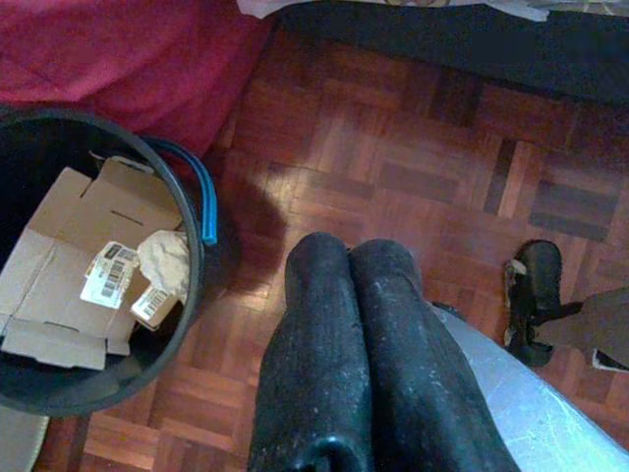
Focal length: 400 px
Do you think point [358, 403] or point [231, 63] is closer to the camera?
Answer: Point [358, 403]
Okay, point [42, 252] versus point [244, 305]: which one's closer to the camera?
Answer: Point [42, 252]
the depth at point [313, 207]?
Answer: 67.0cm
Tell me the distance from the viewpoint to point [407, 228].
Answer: 66.2cm
